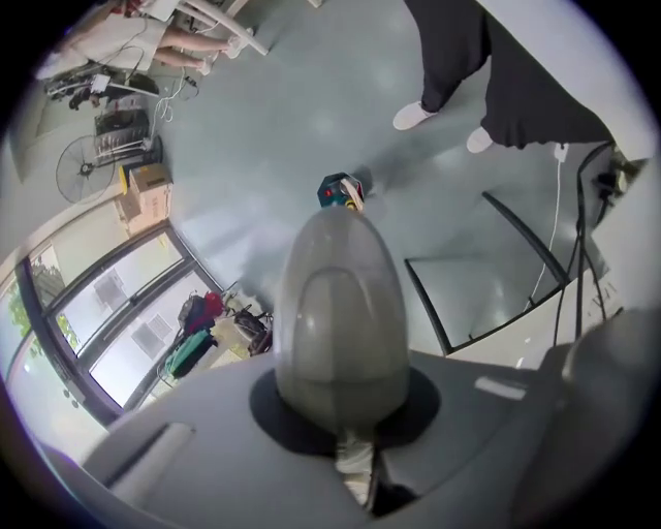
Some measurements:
**I'm wondering how far point (265, 311) is from the spot @ (338, 192).**
193.2 cm

**Give the depth of point (265, 311) relative to the camera.**
206.1 cm

**So which is further, the spot @ (338, 192) or point (263, 349)?**
point (263, 349)

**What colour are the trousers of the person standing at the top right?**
Black

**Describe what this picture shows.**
A wide fisheye view, with a rounded grey gripper part in the foreground, shows a room with a grey-green floor, people's legs, a fan, cardboard boxes, bags near a window and a small dark object on the floor.

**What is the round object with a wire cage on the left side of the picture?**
An electric fan

